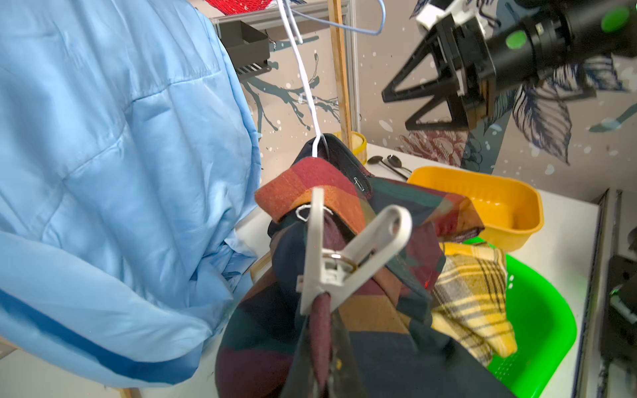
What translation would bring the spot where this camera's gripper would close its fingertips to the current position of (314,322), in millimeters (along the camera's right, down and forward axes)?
(-1, -12, -24)

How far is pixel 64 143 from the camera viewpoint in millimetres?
159

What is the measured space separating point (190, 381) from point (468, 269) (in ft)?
1.446

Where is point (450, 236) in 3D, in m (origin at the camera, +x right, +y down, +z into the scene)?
(0.218, 0.064, 0.366)

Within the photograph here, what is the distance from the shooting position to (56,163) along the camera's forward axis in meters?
0.156

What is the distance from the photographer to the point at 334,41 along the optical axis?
1.473 ft

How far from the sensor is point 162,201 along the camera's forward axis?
30.2 centimetres

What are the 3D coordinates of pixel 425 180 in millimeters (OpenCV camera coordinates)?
(282, -34, 584)

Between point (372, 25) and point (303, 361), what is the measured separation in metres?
0.870

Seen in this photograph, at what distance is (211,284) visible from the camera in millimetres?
360

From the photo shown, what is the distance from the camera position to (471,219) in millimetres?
351

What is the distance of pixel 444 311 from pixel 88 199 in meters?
0.372

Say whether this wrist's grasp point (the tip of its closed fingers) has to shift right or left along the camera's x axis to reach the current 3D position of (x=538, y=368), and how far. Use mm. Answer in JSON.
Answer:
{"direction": "right", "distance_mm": 222}

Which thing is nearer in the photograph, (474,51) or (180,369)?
(474,51)

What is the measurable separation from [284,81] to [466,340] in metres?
0.737

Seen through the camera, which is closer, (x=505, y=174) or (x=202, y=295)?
(x=202, y=295)

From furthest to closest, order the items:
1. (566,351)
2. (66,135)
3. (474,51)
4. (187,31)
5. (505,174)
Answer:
1. (505,174)
2. (187,31)
3. (566,351)
4. (474,51)
5. (66,135)

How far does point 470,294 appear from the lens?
27.7cm

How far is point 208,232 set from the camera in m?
0.372

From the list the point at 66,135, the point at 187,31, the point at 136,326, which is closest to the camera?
the point at 66,135

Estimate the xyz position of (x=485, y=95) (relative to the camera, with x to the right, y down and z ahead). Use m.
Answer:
(0.173, -0.095, 0.230)

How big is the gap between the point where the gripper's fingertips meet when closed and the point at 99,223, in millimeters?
191

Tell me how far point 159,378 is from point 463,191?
25.37 inches

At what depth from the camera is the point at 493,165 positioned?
0.661 meters

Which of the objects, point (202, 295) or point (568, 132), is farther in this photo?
point (568, 132)

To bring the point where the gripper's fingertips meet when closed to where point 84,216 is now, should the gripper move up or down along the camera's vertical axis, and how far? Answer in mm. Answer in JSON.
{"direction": "up", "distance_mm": 35}

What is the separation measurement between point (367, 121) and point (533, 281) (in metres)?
0.737
